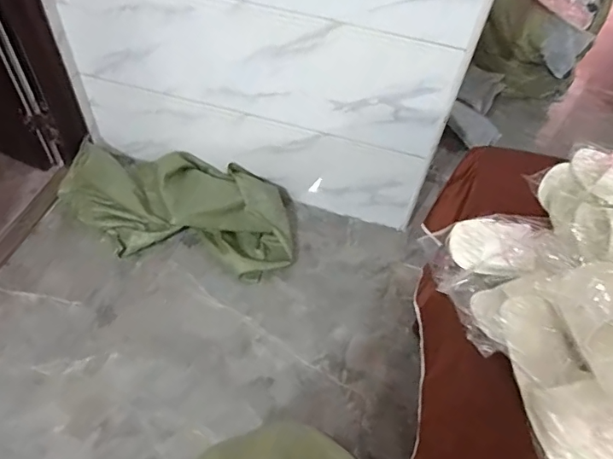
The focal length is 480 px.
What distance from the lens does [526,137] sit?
2.605m

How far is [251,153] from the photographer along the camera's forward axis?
1887 mm

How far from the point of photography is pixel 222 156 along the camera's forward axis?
1.914 meters

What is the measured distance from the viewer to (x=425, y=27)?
1.338 meters

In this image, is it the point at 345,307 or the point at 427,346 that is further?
the point at 345,307

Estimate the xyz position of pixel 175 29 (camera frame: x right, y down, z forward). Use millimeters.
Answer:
(-427, -652, 1562)

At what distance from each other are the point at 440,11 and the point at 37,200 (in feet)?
5.357

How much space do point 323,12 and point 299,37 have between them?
0.109 m

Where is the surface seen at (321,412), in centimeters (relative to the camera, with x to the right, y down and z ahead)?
(4.3, 53.2, 139.4)

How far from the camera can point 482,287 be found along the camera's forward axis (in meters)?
0.830

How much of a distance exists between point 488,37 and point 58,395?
2.532 m

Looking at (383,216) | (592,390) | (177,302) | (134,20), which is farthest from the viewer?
(383,216)

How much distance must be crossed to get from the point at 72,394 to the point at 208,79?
1.124 m

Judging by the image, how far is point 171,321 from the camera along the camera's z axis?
1708 millimetres

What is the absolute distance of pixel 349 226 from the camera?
2033 mm

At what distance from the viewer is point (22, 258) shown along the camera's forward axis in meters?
1.777

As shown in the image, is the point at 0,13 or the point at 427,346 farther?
the point at 0,13

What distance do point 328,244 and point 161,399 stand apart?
0.859 meters

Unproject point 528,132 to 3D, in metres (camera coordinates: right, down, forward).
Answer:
(1.215, -0.532, 2.630)

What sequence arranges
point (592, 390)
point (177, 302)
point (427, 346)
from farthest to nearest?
point (177, 302) > point (427, 346) > point (592, 390)

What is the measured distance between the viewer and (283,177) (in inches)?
76.57

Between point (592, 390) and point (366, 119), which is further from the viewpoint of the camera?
point (366, 119)

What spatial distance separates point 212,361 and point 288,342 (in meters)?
0.282
